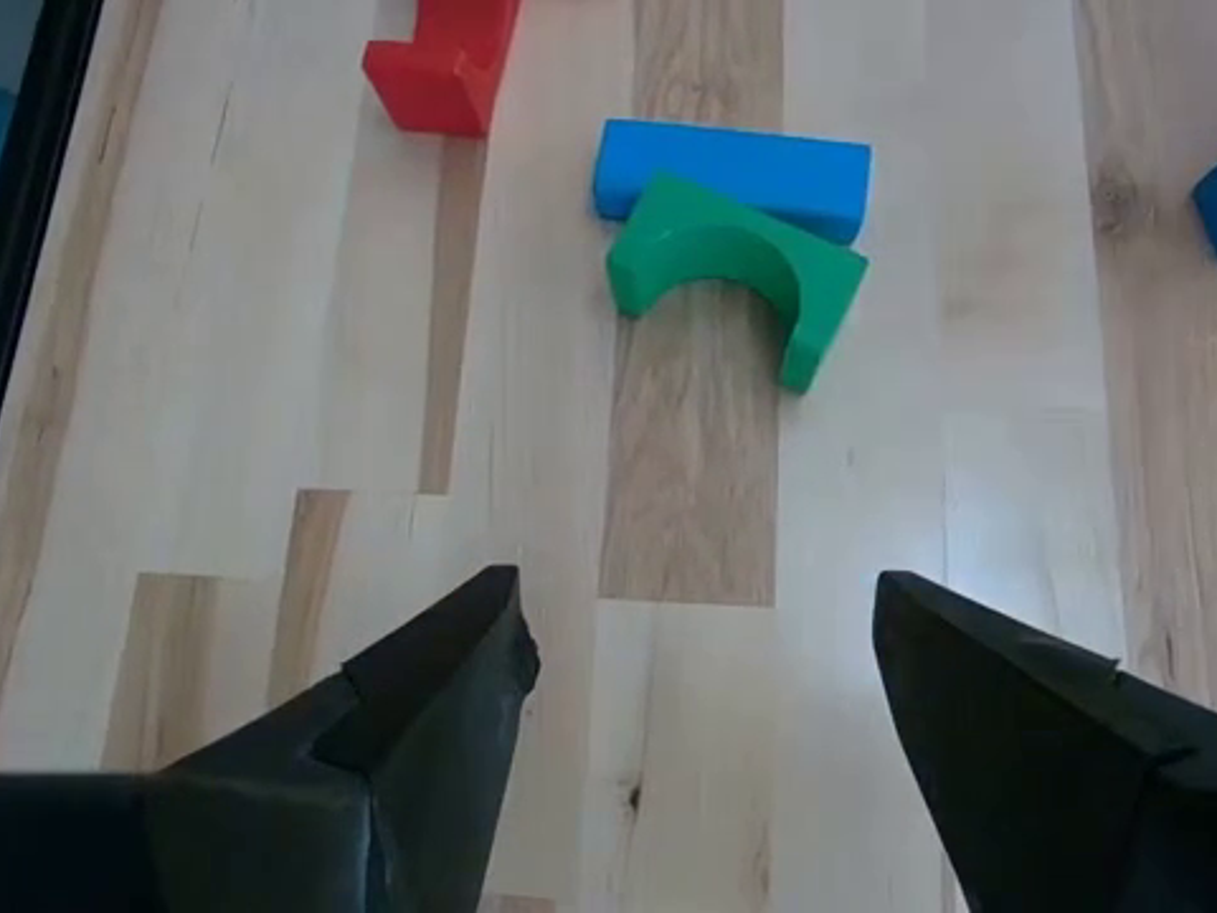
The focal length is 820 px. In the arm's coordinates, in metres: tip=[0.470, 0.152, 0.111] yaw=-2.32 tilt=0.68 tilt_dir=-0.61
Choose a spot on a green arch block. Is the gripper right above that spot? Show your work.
Green arch block: at (734, 262)
Going straight down, the gripper lands at: (722, 657)
Gap right in the picture ≈ 0.006 m
Gap up in the picture ≈ 0.104 m
Picture right, in the arm's axes = (cos(yaw), sin(yaw)) = (cos(-2.32), sin(-2.32)) = (-0.681, -0.732)
Picture up, in the arm's axes = (-sin(yaw), cos(yaw)) = (0.732, -0.681)
Move = gap right × picture right + gap up × picture up = 0.006 × (-0.681, -0.732) + 0.104 × (0.732, -0.681) = (0.072, -0.075) m
Target = tip + move = (0.470, 0.152) + (0.072, -0.075) = (0.542, 0.077) m
Distance to move = √(0.072² + (-0.075)²) = 0.104 m
Lined up (within 0.02 m)? 0.104 ≥ 0.02, so no
